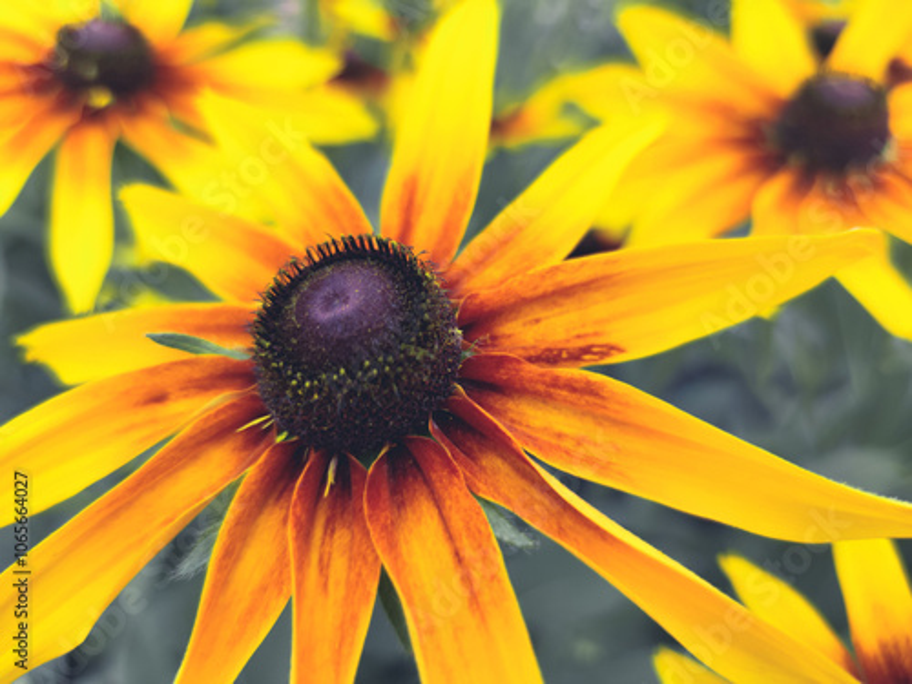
Need to know how long the yellow petal at <650, 296> is before moving on. Measure in meters.
0.037
The yellow petal at <650, 296>: how wide? Measure in meters.
0.009
Need depth of the yellow petal at <650, 296> from the camera. Measure in meters.
0.117
Find the depth of the dark brown disc florets at <356, 345>. Measure in meters.
0.119
Can you estimate how wide the dark brown disc florets at <356, 345> actually is? Measure in meters.
0.019
